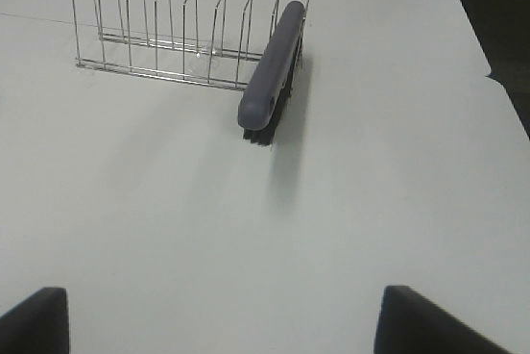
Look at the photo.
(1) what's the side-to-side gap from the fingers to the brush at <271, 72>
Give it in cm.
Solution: right by 5.4 cm
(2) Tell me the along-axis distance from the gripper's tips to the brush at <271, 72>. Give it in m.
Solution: approx. 0.373 m
